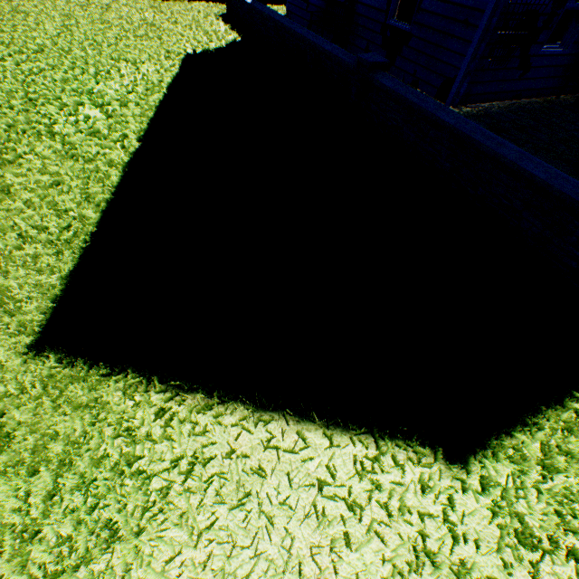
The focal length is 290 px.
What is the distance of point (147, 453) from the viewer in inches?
80.1

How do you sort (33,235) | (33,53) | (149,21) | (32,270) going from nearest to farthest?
(32,270) < (33,235) < (33,53) < (149,21)

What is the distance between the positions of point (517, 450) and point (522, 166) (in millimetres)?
3228

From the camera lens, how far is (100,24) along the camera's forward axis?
9.41 meters

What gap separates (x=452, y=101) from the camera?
6.80 m

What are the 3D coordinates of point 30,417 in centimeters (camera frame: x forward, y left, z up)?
(216, 193, -96)

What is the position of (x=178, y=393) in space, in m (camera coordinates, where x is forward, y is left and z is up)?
(2.34, 0.90, -0.84)

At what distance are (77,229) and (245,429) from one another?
9.93 ft

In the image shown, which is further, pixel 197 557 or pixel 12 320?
pixel 12 320

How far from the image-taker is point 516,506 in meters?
2.05

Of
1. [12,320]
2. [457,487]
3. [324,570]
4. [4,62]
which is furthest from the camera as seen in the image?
[4,62]

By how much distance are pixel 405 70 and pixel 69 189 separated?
8.45 meters

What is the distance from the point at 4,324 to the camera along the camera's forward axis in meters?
2.60

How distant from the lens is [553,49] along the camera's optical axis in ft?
22.5

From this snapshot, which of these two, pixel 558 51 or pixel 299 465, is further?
pixel 558 51

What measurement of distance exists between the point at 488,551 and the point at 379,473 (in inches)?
30.3

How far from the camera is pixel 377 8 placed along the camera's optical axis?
26.3ft

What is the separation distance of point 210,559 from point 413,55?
1013 centimetres

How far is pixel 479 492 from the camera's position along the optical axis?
206 cm

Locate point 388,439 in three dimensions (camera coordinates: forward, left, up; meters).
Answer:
(2.26, -0.77, -1.17)

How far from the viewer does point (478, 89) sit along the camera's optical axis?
22.4 ft

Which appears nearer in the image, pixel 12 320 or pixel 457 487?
pixel 457 487

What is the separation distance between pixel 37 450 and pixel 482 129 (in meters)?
5.85
